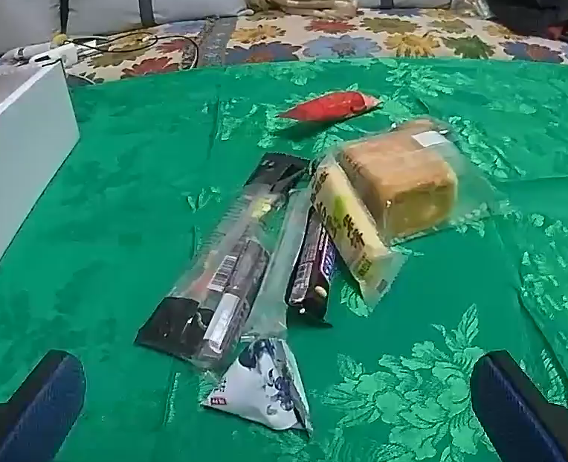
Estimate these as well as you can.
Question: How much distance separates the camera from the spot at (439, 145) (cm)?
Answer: 34.1 centimetres

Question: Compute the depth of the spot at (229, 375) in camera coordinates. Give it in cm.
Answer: 22.2 centimetres

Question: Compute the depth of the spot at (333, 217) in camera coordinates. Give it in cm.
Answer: 30.3 centimetres

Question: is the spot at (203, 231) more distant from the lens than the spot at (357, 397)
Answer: Yes

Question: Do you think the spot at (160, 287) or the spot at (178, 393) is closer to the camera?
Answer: The spot at (178, 393)

